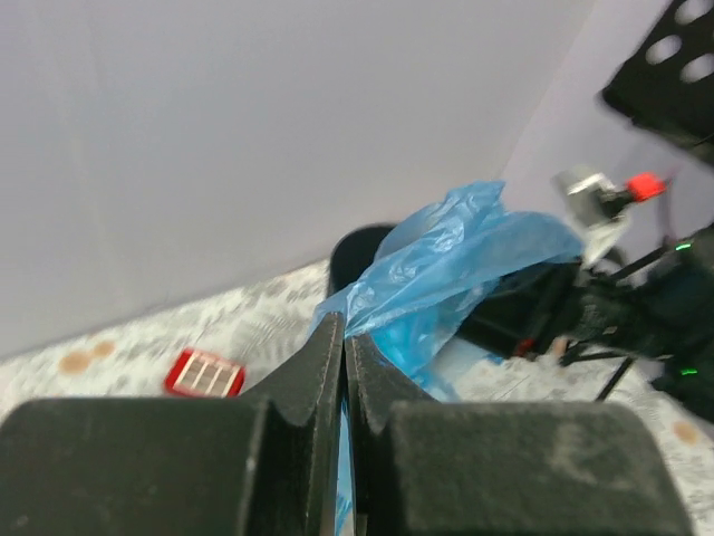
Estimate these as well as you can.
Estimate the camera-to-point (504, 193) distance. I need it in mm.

1021 mm

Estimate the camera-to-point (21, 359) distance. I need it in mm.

622 mm

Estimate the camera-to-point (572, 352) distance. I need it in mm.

762 mm

